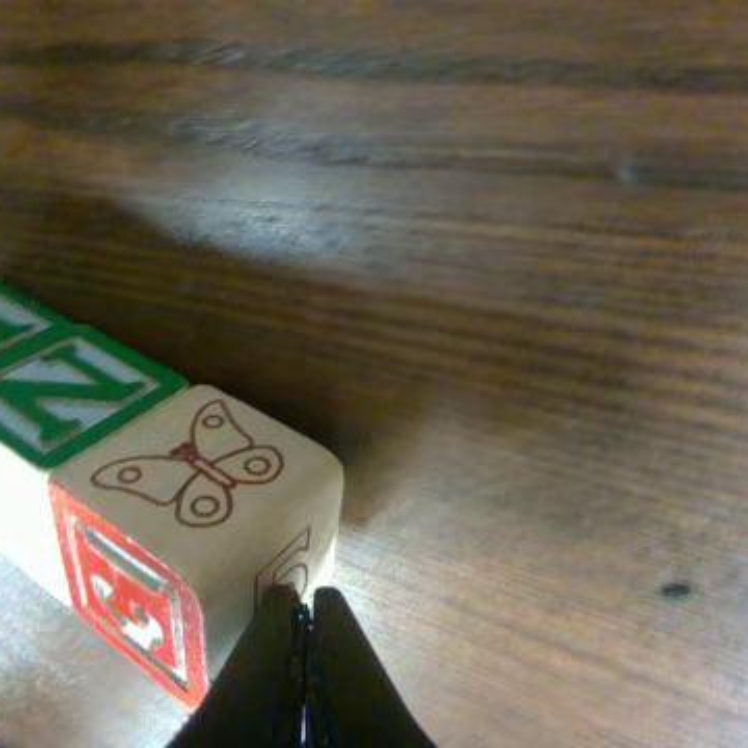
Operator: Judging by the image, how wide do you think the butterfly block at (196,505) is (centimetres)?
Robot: Approximately 4.2 centimetres.
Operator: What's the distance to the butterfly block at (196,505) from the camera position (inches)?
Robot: Approximately 3.5 inches.
